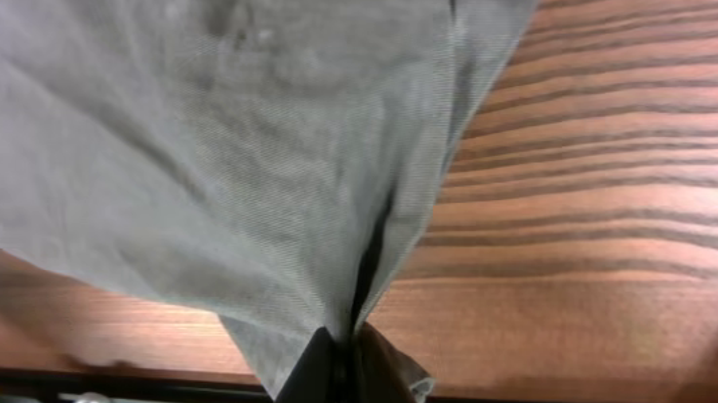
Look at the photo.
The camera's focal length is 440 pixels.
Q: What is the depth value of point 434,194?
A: 19.4 centimeters
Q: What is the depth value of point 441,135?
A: 18.0 centimeters
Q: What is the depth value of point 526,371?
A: 23.5 centimeters
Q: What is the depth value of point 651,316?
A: 20.5 centimeters
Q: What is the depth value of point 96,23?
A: 19.1 centimeters
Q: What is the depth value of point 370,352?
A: 7.8 centimeters
